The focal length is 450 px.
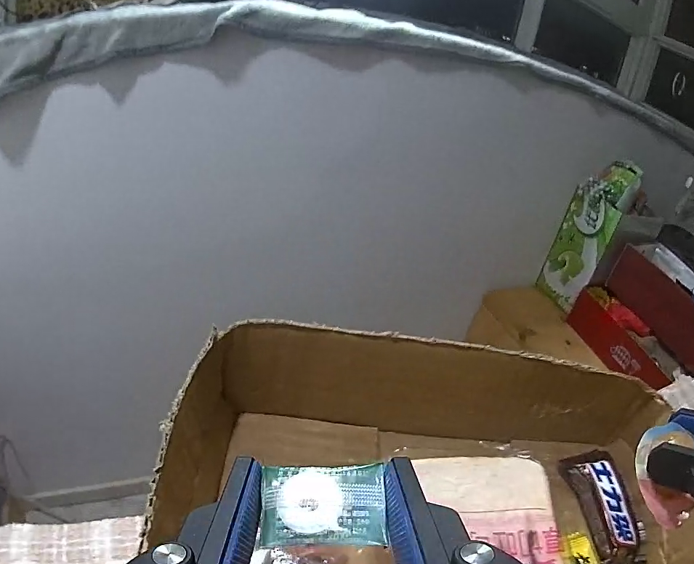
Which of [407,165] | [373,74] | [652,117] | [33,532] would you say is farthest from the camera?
[652,117]

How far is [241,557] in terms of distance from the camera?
8.1 cm

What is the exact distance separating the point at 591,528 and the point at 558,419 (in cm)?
7.0

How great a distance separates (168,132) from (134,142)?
0.040m

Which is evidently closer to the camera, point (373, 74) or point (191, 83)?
point (191, 83)

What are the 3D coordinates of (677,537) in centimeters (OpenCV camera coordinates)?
(18.6, 12.8, 16.5)

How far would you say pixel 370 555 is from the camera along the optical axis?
15.6 cm

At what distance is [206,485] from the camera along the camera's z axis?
0.180 meters

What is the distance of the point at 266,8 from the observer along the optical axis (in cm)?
41.6

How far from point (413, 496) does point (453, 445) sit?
155mm

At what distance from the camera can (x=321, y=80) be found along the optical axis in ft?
1.617

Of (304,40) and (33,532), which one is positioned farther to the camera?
(304,40)

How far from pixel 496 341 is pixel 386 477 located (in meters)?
0.755

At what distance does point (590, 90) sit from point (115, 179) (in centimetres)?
73.3

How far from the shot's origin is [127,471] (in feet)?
2.449

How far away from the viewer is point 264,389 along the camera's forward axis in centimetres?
22.2

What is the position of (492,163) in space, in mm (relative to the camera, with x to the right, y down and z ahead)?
(226, -190, 661)

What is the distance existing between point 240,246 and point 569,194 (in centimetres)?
60.4

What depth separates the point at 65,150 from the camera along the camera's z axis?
1.355 feet

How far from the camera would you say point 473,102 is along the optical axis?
22.93 inches

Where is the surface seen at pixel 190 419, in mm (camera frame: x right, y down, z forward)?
(-64, 55, 168)

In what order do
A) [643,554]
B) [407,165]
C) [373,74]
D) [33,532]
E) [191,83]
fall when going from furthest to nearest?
[407,165], [373,74], [191,83], [643,554], [33,532]

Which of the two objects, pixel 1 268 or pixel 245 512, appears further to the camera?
pixel 1 268
